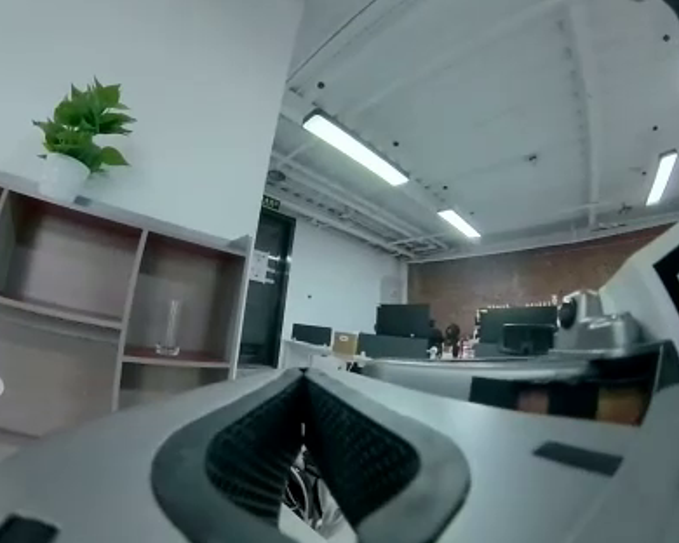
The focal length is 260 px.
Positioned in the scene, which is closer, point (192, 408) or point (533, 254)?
point (192, 408)

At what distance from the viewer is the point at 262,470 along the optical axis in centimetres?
8.2

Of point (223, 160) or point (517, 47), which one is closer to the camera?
point (223, 160)

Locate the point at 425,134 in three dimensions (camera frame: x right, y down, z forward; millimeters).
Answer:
(871, -1307, 2317)

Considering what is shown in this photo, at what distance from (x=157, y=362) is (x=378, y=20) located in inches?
80.21

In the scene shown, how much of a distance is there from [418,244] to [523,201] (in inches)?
82.36

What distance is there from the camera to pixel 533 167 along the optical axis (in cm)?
260.7

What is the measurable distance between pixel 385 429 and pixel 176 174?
0.772 m

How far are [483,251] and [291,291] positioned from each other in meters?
3.618

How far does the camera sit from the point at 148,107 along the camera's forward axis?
0.536 m

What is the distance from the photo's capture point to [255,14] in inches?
31.91

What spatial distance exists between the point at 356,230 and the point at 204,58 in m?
3.961

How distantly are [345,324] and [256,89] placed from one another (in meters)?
4.161

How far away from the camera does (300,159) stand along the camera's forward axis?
2739 millimetres

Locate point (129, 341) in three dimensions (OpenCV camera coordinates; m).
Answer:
(-0.499, 0.186, 0.511)

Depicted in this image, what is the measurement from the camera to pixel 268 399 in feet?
0.287

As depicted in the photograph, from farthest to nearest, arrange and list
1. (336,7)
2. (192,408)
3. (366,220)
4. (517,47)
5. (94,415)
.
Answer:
(366,220), (517,47), (336,7), (94,415), (192,408)

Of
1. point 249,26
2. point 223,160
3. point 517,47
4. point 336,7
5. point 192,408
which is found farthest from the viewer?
point 517,47

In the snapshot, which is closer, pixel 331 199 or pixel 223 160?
pixel 223 160

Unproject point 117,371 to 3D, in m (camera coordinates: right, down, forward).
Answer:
(-0.427, 0.213, 0.398)

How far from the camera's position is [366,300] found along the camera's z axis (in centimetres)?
497.0

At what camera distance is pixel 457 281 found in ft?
16.665

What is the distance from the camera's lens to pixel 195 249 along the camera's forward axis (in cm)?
59.3
